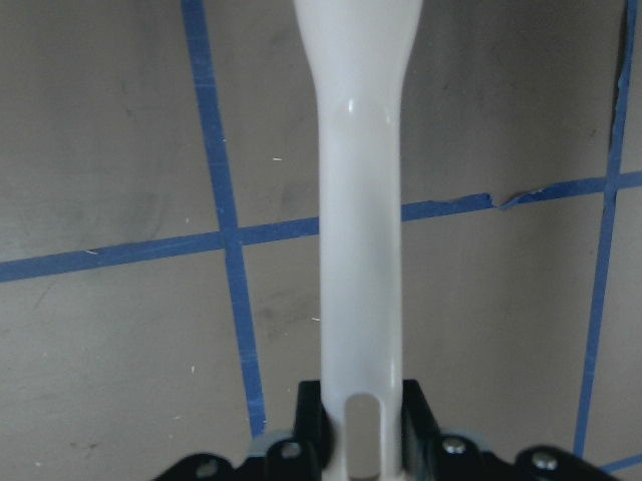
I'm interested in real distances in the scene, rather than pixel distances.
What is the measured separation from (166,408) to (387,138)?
20.9 cm

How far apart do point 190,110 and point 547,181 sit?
0.207 meters

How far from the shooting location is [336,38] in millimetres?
130

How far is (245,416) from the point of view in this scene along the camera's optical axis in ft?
0.913

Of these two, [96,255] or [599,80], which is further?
[599,80]

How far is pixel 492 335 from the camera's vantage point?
0.303 m

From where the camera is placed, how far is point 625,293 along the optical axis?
318 millimetres

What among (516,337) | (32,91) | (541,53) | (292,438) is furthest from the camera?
(516,337)

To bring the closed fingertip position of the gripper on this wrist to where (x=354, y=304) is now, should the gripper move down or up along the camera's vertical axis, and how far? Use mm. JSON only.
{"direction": "up", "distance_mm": 39}

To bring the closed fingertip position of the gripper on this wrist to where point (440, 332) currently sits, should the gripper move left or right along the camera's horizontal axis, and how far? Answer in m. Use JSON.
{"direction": "right", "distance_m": 0.062}

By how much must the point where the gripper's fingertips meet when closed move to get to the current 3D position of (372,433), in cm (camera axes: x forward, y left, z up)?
(-1.8, -0.3, -0.1)

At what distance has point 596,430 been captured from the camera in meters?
0.354

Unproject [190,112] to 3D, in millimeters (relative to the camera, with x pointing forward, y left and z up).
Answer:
(222, 63, 62)

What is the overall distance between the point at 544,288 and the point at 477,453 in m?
0.219

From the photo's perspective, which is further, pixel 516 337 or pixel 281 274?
pixel 516 337

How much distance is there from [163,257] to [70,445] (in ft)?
0.400

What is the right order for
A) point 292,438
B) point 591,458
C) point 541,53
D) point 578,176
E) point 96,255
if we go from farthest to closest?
point 591,458 > point 578,176 > point 541,53 > point 96,255 > point 292,438

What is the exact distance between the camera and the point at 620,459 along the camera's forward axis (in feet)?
1.219

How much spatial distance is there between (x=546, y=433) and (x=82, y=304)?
32.4cm

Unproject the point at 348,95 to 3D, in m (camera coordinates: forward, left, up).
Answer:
(0.132, -0.007, 0.042)

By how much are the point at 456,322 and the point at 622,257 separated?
0.122m

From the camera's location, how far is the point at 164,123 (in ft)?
0.723

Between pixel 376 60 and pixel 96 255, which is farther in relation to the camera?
pixel 96 255

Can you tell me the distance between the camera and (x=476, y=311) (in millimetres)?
294

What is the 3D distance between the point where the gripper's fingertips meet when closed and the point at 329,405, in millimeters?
24

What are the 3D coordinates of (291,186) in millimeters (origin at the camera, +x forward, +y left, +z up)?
(244, 16, 29)

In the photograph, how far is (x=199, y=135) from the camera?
0.226 m
